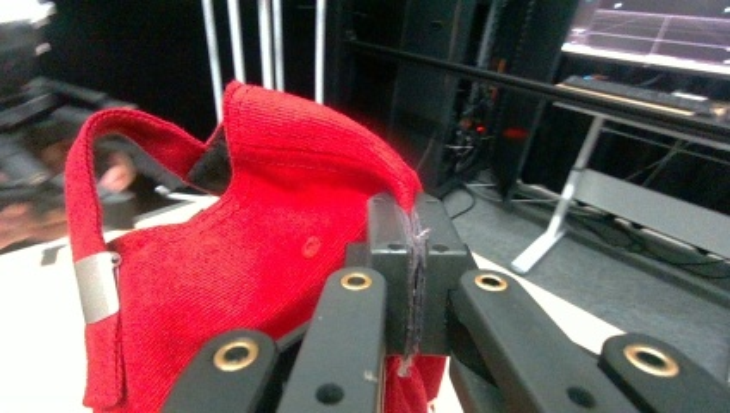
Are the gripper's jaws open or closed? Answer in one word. Closed
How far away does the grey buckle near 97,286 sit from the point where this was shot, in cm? 9.7
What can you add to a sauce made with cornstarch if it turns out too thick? A little water or stock
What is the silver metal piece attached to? The silver metal piece is on the strap of the red fabric item.
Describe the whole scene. A dark gripper is pinching a red fabric item, which looks like a cap with a strap at the back, over a white surface. Behind it are a grey floor, a desk with a pale metal leg, and dark equipment with cables. Another dark mechanical device is blurred on the left.
